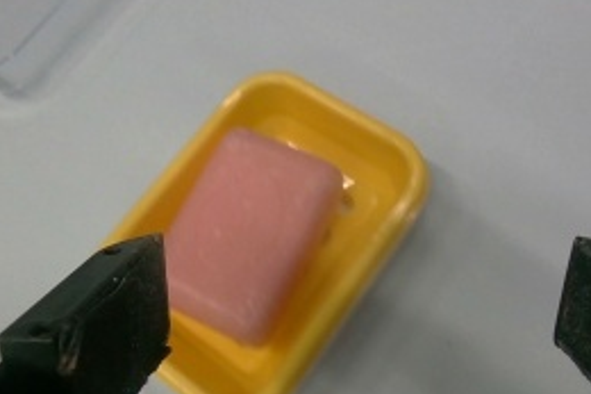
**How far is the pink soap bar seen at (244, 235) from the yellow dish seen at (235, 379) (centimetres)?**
5.9

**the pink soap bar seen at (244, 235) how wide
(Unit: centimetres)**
5.3

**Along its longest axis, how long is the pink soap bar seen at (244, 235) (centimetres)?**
7.4

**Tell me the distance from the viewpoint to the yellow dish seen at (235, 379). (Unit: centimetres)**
19.7

